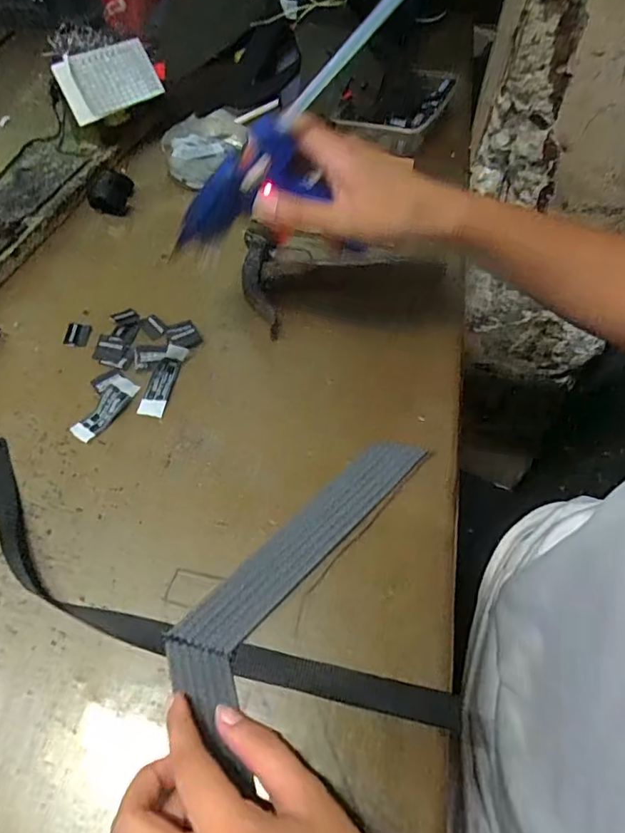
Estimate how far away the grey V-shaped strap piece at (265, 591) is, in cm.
28.6
